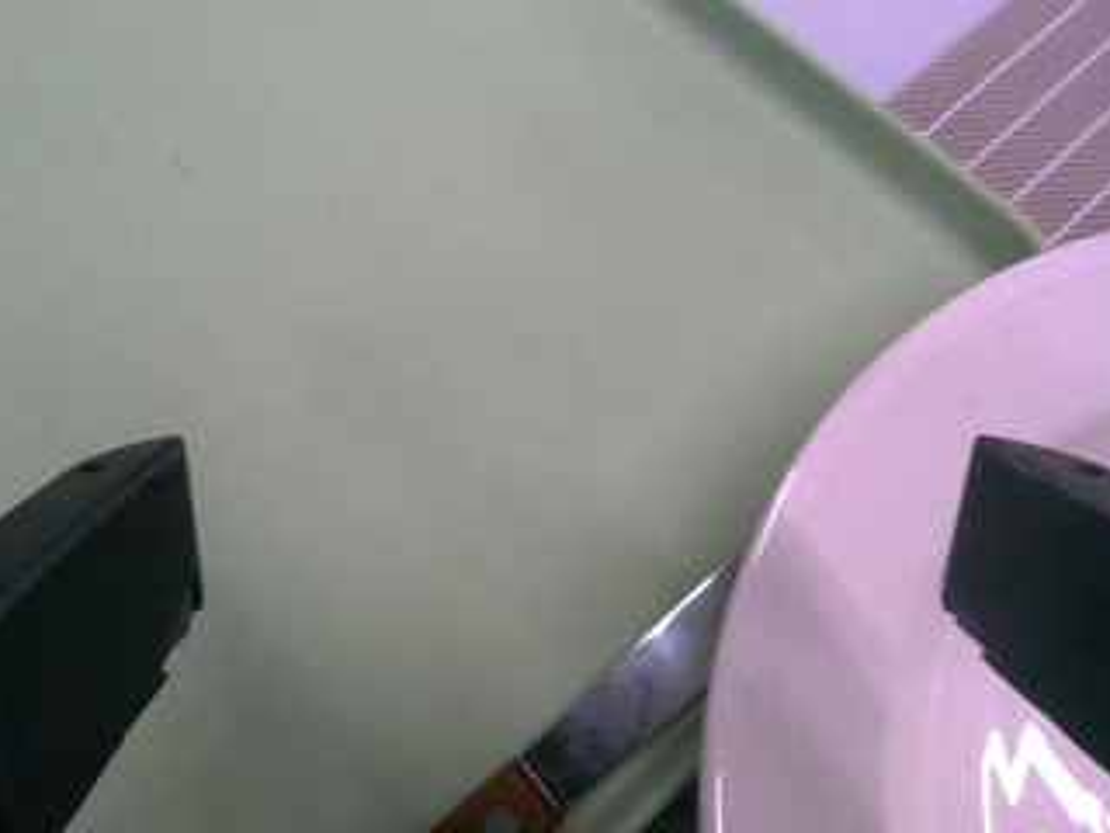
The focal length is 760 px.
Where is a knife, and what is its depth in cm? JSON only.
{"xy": [650, 685], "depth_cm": 14.7}
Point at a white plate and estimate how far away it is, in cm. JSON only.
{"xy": [868, 737], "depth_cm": 12.5}
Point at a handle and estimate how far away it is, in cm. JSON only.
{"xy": [508, 793], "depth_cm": 13.9}
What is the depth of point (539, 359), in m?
0.173
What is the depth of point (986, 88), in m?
0.187
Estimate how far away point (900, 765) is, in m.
0.129
